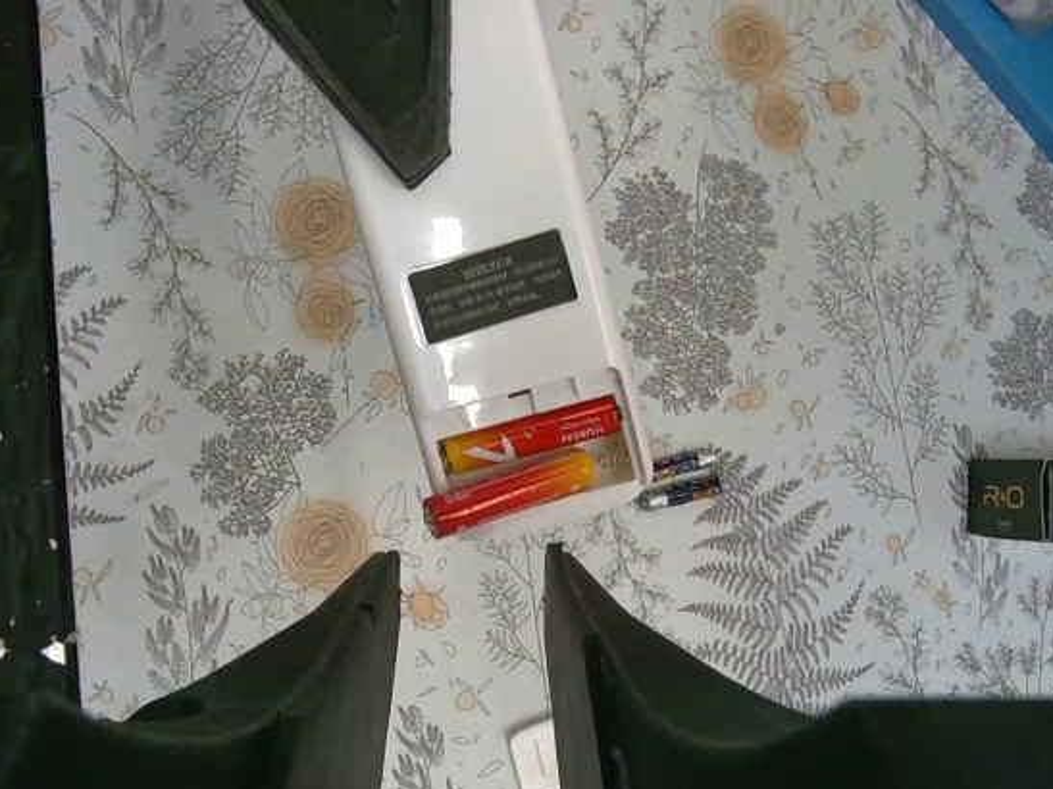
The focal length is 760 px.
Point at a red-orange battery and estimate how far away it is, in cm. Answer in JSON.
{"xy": [539, 482], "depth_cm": 17.9}
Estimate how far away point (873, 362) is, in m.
0.389
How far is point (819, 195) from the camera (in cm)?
38.5
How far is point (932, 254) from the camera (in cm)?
39.6
